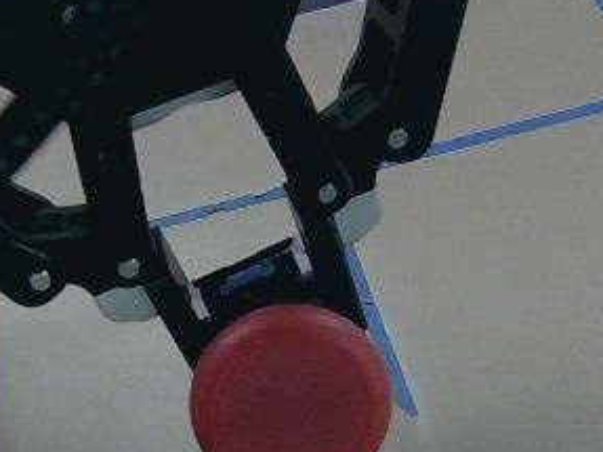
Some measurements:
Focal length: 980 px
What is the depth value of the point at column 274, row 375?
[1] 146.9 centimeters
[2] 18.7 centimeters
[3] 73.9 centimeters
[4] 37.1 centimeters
2
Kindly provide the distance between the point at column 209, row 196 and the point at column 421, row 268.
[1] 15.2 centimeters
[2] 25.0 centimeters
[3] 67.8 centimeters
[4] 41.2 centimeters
1
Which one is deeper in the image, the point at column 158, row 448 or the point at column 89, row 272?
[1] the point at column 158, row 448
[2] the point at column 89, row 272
1
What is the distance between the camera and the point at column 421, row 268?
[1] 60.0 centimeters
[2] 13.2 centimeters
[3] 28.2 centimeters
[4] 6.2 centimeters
1
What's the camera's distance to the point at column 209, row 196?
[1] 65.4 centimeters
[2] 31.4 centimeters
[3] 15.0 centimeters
1
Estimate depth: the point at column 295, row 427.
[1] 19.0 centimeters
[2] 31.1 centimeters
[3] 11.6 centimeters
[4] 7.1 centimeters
1
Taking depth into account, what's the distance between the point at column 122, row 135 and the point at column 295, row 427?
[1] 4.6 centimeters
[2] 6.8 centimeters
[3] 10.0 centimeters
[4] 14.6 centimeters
2
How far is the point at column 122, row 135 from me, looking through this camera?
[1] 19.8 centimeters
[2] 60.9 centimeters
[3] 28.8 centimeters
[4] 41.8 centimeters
1
